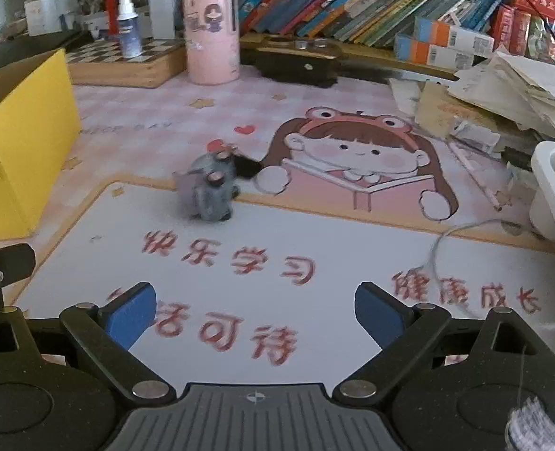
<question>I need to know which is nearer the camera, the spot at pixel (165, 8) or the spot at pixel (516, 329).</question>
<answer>The spot at pixel (516, 329)</answer>
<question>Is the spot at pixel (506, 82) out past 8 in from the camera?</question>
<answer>Yes</answer>
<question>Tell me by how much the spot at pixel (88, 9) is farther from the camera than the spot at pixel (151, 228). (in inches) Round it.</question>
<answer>About 17 in</answer>
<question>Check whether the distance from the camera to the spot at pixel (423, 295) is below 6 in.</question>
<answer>No</answer>
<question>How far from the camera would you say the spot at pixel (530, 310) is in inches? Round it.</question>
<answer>About 9 in</answer>
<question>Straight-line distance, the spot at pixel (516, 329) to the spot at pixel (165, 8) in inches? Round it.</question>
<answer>About 28 in</answer>
